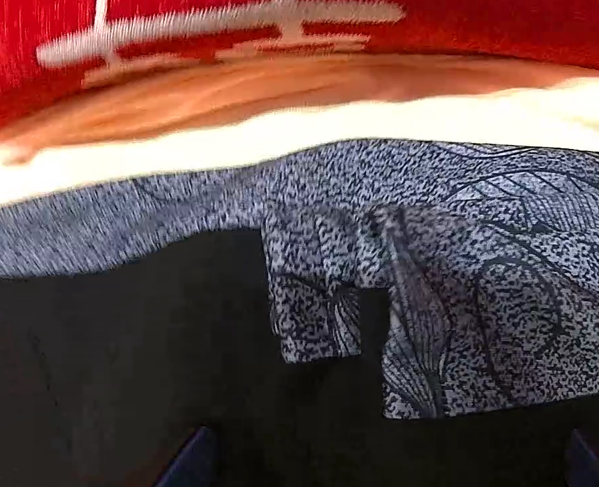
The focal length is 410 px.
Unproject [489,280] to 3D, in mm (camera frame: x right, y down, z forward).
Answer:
(55, 10, 111)

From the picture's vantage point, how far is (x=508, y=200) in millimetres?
121

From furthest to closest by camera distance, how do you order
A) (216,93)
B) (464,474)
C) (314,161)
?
(216,93) → (314,161) → (464,474)

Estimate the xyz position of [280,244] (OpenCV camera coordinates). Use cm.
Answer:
(-0.6, 0.0, 13.2)

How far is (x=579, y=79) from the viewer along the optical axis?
0.149 metres

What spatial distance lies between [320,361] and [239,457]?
39 millimetres

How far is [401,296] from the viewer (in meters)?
0.115

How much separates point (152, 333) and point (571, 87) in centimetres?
20.4

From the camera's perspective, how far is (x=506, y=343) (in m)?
0.104

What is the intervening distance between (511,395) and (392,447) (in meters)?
0.038

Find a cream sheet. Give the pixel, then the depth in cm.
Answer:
[449, 118], 16.9 cm

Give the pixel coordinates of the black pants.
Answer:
(49, 385)

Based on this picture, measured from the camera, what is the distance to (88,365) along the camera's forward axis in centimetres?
14.6

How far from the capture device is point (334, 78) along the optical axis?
0.619 ft

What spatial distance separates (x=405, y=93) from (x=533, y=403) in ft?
0.471

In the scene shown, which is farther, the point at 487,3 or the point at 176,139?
the point at 176,139

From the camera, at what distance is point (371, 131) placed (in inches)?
7.01

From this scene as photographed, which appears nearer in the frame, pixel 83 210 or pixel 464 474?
pixel 464 474

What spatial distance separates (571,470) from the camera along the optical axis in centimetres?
7.7
